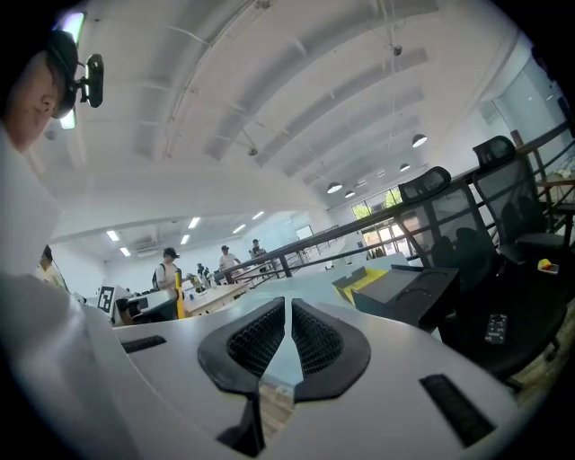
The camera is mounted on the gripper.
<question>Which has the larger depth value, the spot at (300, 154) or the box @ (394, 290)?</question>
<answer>spot at (300, 154)</answer>
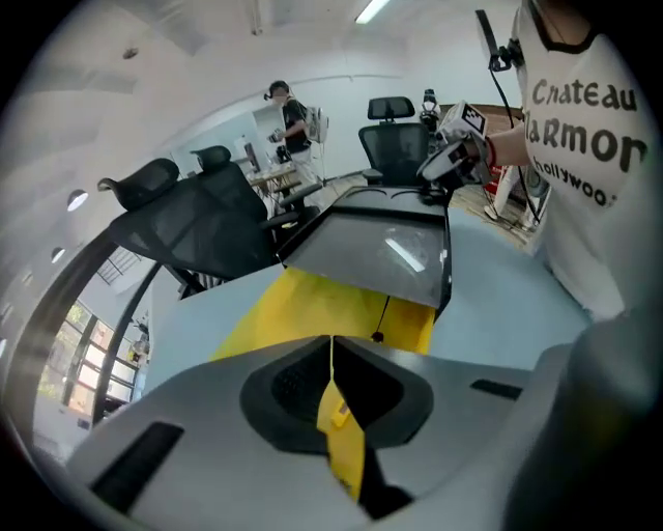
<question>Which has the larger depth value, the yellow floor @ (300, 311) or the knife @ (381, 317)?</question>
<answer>yellow floor</answer>
